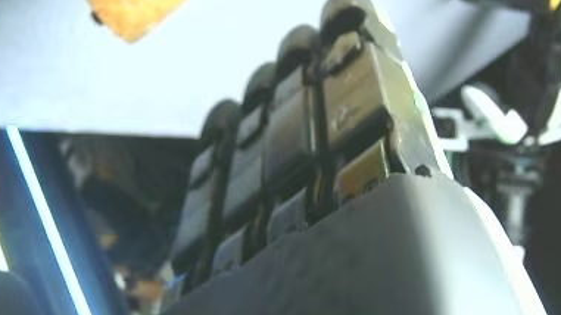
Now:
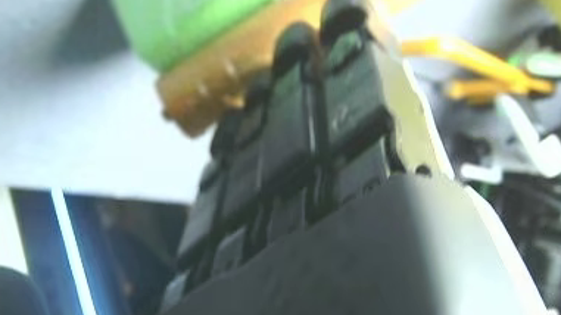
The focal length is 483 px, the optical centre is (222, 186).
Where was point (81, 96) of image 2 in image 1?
[6, 13]
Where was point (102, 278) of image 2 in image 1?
[74, 225]
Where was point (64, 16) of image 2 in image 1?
out of view
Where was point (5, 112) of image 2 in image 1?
out of view
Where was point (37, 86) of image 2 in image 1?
out of view
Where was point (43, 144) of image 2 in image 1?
out of view
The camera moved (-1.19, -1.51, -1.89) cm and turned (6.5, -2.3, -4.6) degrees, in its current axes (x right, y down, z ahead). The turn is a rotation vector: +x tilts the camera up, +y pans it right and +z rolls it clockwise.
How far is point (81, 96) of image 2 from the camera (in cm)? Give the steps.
In image 1: (6, 13)
Lens distortion: small
Without the rotation = (6, 13) rotated by (-6.5, 2.3, 4.6) degrees = (47, 60)
Disparity in y = 60 - 96 = -36 px
Pixels from centre = 60 - 186 = -126 px
Depth = (focal length * move down - pixels from centre * move ahead) / disparity = (483 * (-1.51) - (-126) * (-1.89)) / (-36) = (-729.33 - 238.14) / (-36) = -967.47 / (-36) = 26.9 cm
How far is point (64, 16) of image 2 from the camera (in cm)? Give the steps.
In image 1: out of view, so can't triangulate
Depth by eye ≈ 22.2 cm
